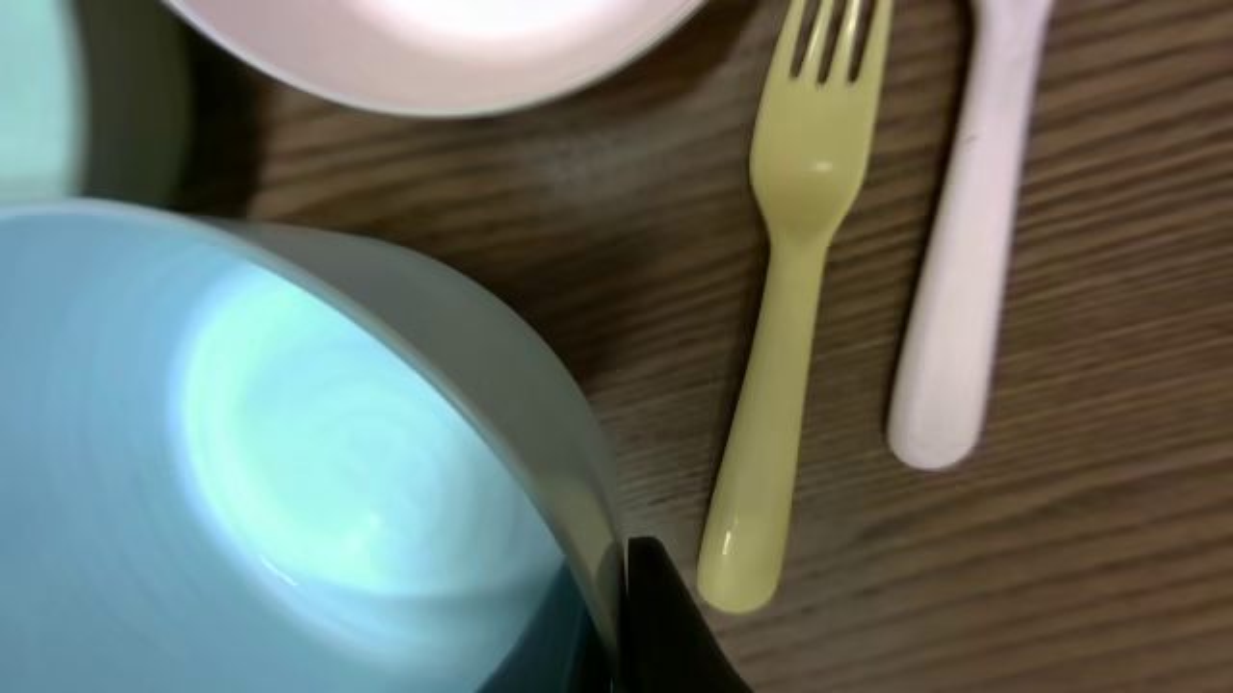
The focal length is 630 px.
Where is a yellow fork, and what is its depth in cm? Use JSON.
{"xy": [819, 106], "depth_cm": 13.5}
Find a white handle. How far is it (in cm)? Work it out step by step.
Pixel: (944, 374)
Edges: (935, 226), (1011, 238)
Apparent size = sqrt((1011 - 935)^2 + (238 - 226)^2) = 77 px
Actual size ≈ 1.7 cm
Depth = focal length * actual size / apparent size = 630 * 1.7 / 77 = 13.9 cm
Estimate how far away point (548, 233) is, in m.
0.152
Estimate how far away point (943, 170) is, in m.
0.142
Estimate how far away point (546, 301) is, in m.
0.157
